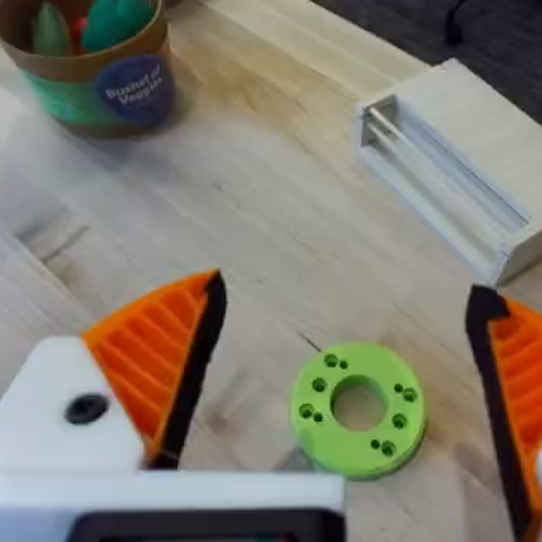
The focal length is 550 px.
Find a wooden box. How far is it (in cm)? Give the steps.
Pixel: (487, 172)
Edge pixels: (421, 215), (524, 115)
Apparent size = √((524 − 421)² + (215 − 115)²) = 144 px
Physical size ≈ 12.0 cm
Depth = focal length × physical size ÷ apparent size = 550 × 12.0 ÷ 144 = 45.8 cm
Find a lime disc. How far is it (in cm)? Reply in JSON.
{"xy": [359, 410], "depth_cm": 37.4}
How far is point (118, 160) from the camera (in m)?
0.497
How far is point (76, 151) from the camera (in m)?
0.503
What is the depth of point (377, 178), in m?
0.490
